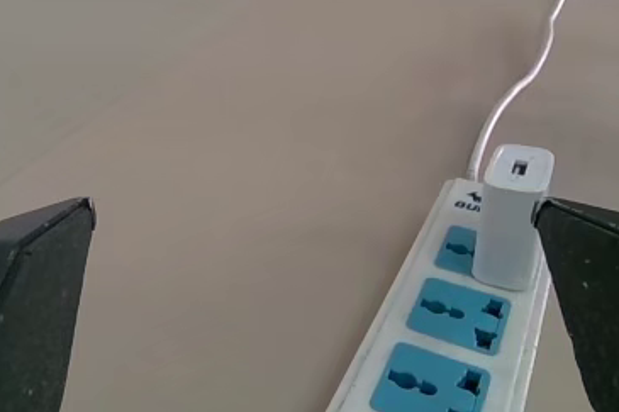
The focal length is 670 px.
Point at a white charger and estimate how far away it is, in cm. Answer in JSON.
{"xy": [518, 173], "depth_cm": 25.8}
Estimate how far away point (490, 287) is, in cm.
26.0
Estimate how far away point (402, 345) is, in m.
0.23
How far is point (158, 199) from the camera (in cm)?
37.4
